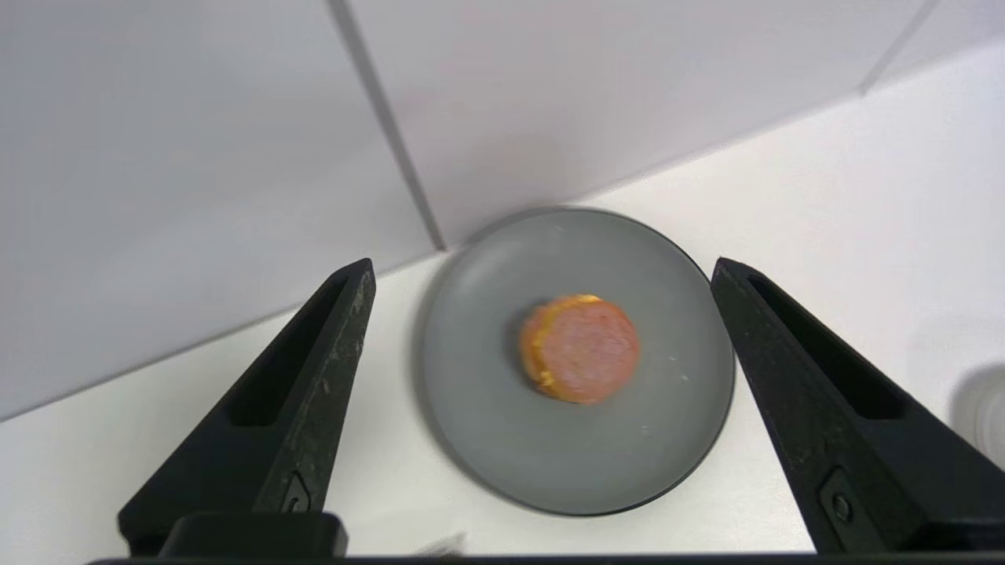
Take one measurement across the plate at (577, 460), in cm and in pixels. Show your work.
Physical span ≈ 23.0 cm
Edge pixels: (573, 514), (578, 209)
Apparent span = sqrt((578 - 573)^2 + (514 - 209)^2) = 305 px
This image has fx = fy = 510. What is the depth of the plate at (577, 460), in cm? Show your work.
Distance from the camera = focal length * physical span / apparent span = 510 * 23.0 / 305 = 38.5 cm
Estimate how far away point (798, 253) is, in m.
0.41
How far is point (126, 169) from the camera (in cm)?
24.6
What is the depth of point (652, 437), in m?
0.35
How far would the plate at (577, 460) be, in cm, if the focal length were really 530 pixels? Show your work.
Distance from the camera = focal length * physical span / apparent span = 530 * 23.0 / 305 = 40.0 cm
